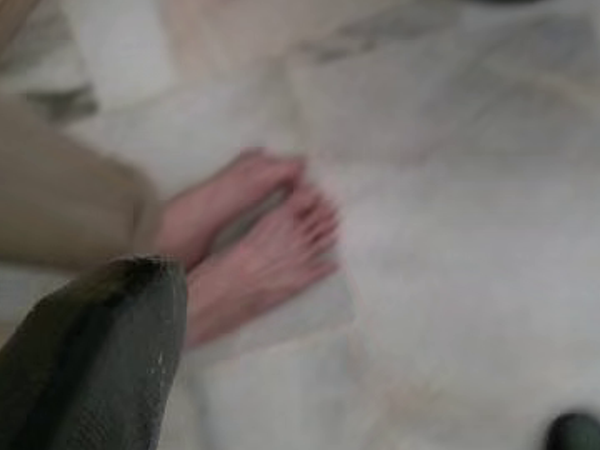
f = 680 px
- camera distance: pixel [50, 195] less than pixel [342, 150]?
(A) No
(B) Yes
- B
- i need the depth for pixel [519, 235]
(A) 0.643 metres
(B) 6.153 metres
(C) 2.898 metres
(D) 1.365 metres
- A
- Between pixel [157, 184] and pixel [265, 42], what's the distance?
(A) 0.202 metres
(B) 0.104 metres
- A
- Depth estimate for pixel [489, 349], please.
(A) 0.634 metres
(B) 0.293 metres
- A
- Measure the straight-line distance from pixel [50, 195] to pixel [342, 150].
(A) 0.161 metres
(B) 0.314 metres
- B
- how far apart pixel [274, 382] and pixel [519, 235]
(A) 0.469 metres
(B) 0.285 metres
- B
